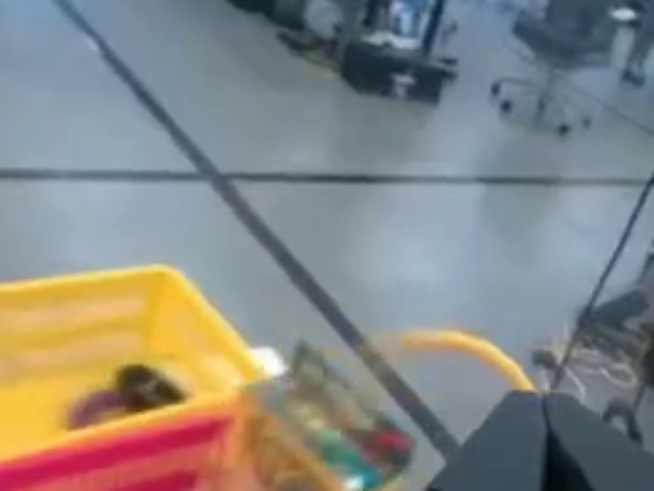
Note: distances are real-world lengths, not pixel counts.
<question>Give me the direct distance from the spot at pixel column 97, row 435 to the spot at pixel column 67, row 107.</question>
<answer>Roughly 10.4 ft.</answer>
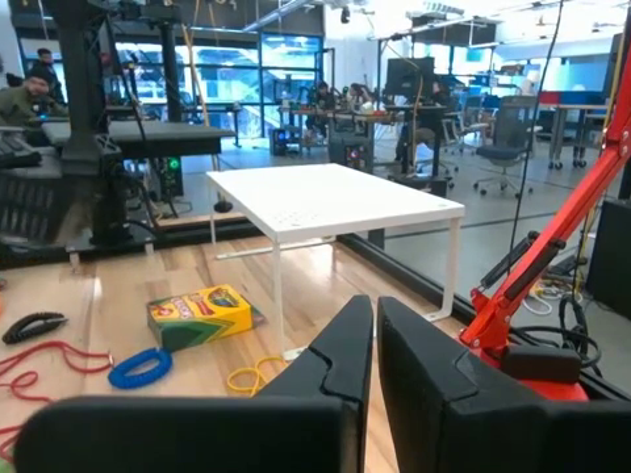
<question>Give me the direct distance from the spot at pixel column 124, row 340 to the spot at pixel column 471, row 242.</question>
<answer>Roughly 8.8 ft.</answer>
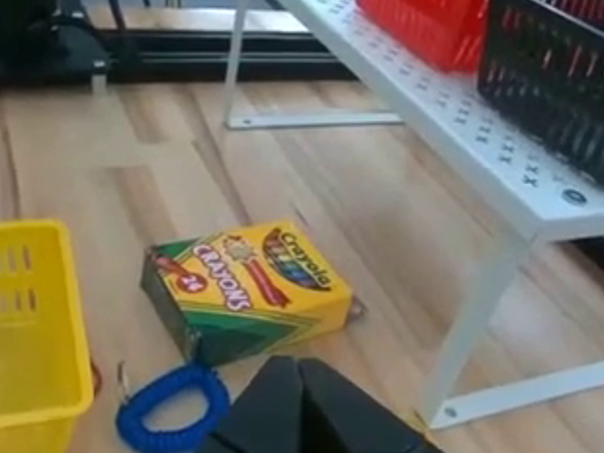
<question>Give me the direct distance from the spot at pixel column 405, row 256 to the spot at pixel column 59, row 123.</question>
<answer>Roughly 0.9 ft.</answer>
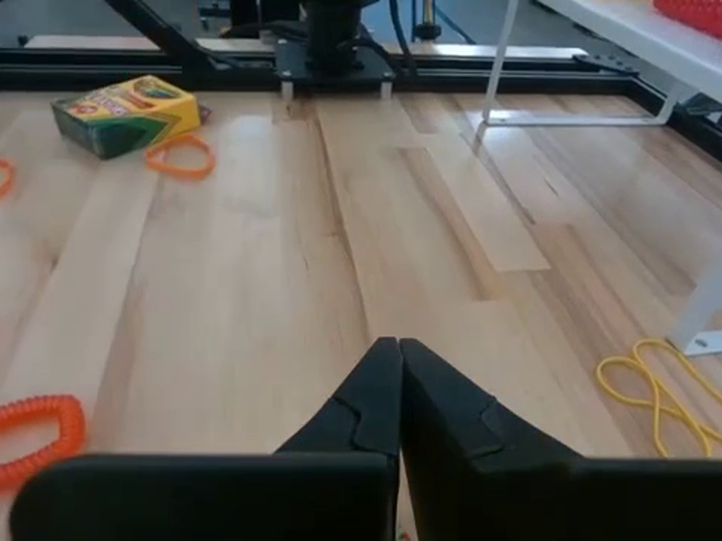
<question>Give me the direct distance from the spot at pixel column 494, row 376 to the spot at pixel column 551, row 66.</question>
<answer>Roughly 1.6 ft.</answer>
